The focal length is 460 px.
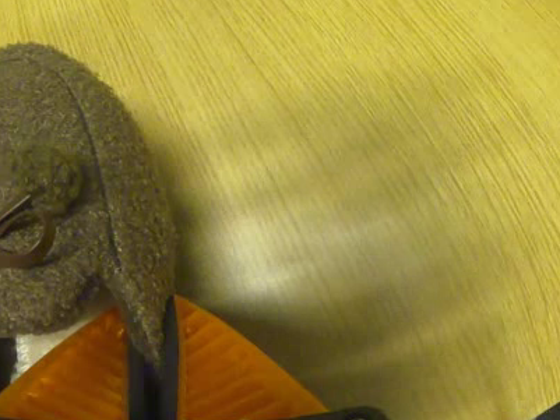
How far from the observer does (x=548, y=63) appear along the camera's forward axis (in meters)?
0.23

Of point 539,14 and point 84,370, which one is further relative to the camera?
point 539,14

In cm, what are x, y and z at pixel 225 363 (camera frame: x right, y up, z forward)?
(-1.2, -4.6, 11.4)

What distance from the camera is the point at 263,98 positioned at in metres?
0.23

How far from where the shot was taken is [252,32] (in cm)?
24.3

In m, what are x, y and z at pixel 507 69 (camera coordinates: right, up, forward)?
(0.134, 0.080, 0.226)

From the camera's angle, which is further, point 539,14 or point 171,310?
point 539,14

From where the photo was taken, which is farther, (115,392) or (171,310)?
(171,310)

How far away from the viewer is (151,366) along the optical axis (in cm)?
11.4

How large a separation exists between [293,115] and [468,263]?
0.409 feet

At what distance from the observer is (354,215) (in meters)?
0.22

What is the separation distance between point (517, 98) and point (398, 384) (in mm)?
176

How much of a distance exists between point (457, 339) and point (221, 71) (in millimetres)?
205

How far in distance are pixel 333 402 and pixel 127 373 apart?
13.5 cm

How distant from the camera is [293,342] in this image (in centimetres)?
21.3

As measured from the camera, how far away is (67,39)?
0.25 metres

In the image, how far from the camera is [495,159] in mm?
221

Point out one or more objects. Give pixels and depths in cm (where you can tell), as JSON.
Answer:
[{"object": "brown fuzzy shoe", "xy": [53, 166]}, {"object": "wooden table", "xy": [436, 95], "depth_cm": 22.8}]
